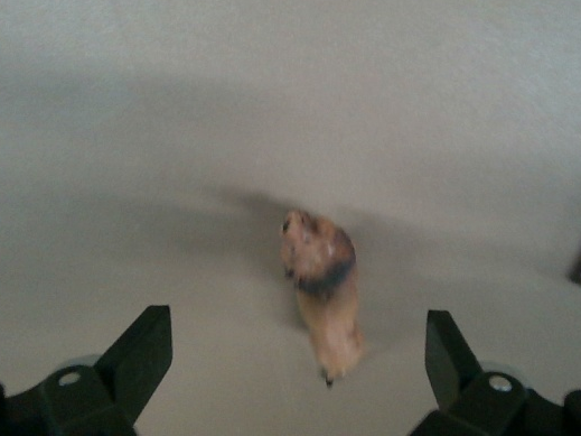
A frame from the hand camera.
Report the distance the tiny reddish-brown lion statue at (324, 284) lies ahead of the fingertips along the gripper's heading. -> 2.3 cm.
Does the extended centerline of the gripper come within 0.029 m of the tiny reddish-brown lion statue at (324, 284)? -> Yes.
